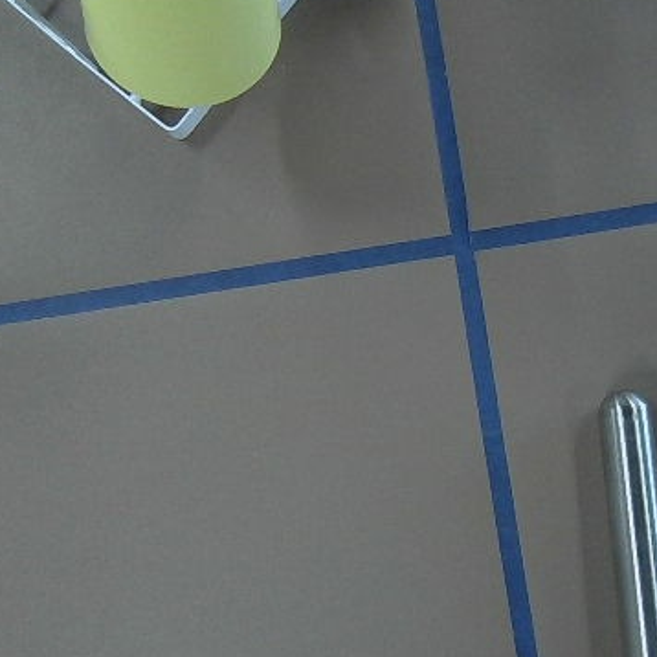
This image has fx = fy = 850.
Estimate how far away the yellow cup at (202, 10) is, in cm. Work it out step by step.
Actual span: about 6.8 cm
Opposite edges: (83, 10), (278, 10)
Apparent span = 278 - 83 = 195 px
Distance = focal length * actual span / apparent span = 850 * 6.8 / 195 = 29.6 cm
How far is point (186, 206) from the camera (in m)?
0.416
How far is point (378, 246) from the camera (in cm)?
41.2
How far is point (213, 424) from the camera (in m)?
0.410
